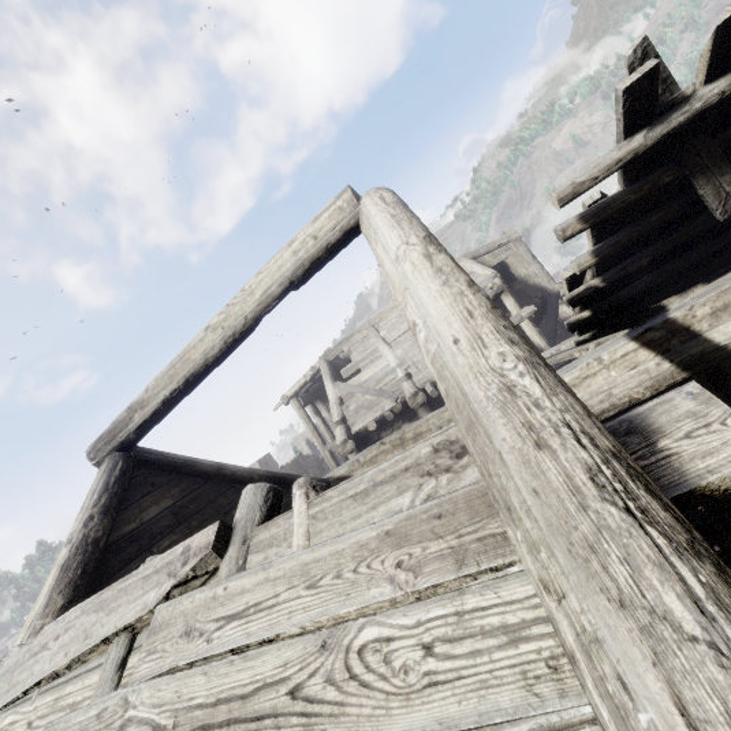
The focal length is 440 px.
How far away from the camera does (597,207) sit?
5.51 meters

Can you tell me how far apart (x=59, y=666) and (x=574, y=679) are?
3.16 metres

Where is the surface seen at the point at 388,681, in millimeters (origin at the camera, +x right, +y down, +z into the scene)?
(78, 1102, 1485)

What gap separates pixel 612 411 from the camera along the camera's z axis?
6241mm

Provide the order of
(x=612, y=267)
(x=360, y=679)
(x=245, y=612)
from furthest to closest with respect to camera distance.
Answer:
(x=612, y=267) → (x=245, y=612) → (x=360, y=679)

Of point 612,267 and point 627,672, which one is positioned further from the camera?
point 612,267

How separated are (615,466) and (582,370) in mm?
5417

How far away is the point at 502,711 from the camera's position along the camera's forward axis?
4.19ft

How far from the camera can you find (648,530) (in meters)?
1.18

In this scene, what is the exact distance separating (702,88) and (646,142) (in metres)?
0.67

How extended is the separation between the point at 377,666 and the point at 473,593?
17.1 inches

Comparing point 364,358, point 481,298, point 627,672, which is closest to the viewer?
point 627,672

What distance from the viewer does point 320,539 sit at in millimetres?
2330

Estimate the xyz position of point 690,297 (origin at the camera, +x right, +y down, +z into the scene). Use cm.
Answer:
(478, -99, 686)

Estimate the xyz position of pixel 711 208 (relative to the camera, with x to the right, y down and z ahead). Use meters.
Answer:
(4.20, -1.90, 5.73)

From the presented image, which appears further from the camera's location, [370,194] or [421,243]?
[370,194]

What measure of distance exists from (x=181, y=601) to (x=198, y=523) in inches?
166

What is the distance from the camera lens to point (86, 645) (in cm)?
263

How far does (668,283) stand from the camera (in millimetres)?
7704

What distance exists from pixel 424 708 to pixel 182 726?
108 centimetres

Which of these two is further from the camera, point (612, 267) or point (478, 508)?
point (612, 267)

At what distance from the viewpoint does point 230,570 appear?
2.47 m

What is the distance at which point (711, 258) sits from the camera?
7.57 meters
